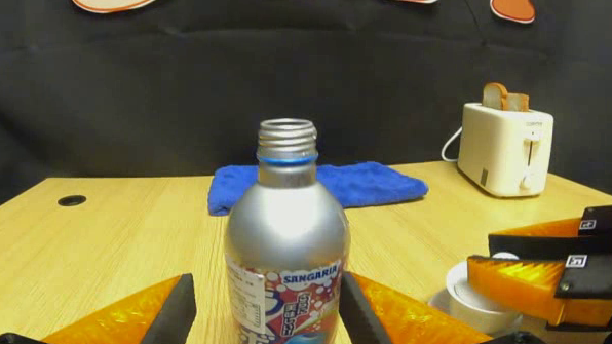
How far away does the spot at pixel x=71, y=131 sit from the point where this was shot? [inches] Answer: The camera is 20.5 inches from the spot at pixel x=71, y=131.
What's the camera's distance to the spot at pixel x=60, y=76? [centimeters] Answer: Somewhere near 47.0 centimeters.
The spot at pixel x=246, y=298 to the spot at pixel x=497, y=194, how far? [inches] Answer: Around 20.0 inches, point to point.
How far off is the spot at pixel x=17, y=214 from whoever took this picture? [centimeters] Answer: 36.4 centimeters or so.
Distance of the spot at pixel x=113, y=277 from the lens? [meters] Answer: The spot at pixel x=113, y=277 sits about 0.275 meters away.
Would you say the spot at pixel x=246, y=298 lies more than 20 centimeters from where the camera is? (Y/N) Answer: N
